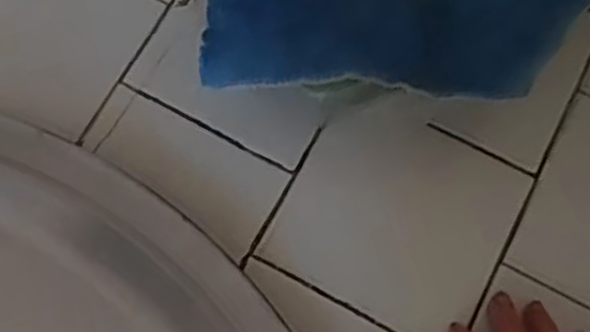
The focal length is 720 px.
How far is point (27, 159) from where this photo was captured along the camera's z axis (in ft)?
1.569

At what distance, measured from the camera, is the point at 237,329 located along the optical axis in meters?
0.460

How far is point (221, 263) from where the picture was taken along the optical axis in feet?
1.568

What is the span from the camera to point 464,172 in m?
0.548

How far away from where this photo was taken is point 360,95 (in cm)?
46.6

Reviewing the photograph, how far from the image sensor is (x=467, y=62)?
477mm

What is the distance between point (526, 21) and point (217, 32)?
0.639 ft

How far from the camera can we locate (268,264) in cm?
50.3

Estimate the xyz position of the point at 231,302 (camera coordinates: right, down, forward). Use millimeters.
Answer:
(-43, 89, 467)

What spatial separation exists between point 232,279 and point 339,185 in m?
0.130

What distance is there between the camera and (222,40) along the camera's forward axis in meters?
0.465

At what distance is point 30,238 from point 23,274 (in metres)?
0.024

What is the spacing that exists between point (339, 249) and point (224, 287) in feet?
0.384

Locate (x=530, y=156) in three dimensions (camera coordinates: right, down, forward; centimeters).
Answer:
(17.2, -0.7, 57.2)

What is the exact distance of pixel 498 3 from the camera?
0.481 metres

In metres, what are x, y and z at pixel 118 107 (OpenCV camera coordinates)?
(-0.135, -0.045, 0.533)
